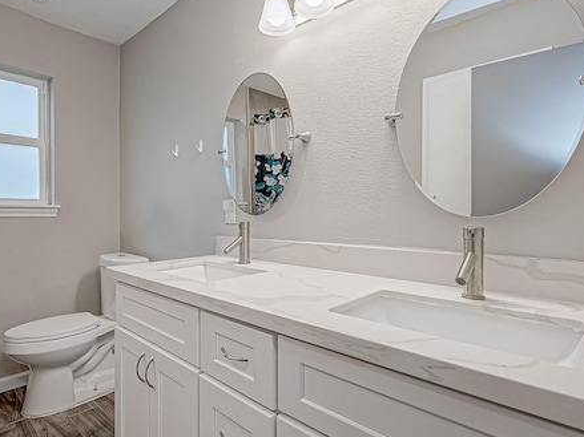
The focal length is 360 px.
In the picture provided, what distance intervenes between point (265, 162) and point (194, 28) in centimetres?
103

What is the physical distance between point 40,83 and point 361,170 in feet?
7.92

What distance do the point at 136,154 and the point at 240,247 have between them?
1435 millimetres

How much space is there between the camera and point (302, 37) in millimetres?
1517

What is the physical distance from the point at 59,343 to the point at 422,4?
226cm

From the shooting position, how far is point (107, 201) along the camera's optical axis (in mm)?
2728

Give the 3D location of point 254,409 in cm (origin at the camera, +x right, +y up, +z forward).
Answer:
(-9, -46, 88)

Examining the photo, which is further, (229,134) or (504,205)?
(229,134)

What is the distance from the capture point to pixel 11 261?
2.27 m

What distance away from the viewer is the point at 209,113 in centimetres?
200

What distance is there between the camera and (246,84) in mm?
1764

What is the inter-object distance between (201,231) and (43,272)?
1.24 m

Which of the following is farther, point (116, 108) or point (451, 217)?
point (116, 108)

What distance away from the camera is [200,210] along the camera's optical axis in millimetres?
2069

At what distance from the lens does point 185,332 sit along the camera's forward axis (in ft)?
3.67

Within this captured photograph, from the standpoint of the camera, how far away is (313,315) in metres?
0.81

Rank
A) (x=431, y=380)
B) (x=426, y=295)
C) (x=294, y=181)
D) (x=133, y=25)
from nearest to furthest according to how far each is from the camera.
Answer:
(x=431, y=380) → (x=426, y=295) → (x=294, y=181) → (x=133, y=25)

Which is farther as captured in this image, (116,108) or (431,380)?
(116,108)

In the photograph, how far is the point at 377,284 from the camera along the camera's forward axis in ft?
3.71

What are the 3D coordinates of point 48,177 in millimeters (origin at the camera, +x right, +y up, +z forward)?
(-1689, 287, 2474)

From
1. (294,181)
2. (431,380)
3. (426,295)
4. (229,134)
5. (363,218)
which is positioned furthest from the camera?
(229,134)

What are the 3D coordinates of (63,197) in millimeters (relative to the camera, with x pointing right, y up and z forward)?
(-1590, 149, 2483)

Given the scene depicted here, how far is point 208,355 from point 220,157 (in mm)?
1159
